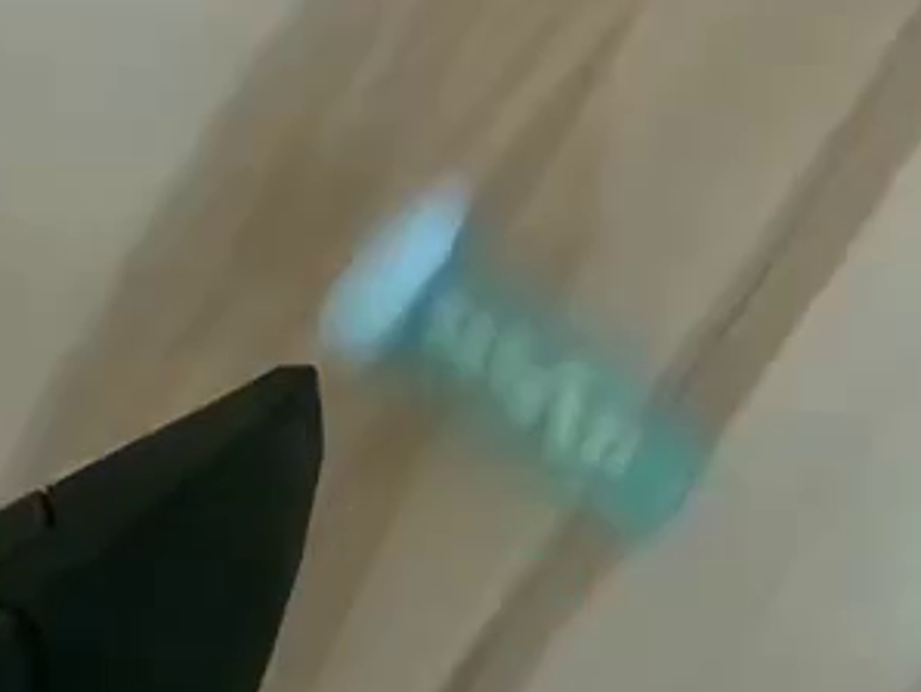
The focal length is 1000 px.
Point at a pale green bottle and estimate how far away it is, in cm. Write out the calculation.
Pixel: (511, 362)
Edge pixels: (365, 241), (663, 527)
Size in the image = √((663 - 365)² + (527 - 241)²) = 413 px
Real size ≈ 7.5 cm
Distance from the camera = focal length × real size / size in the image = 1000 × 7.5 / 413 = 18.2 cm
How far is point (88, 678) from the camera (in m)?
0.064
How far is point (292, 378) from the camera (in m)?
0.102
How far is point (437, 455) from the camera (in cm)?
17.1
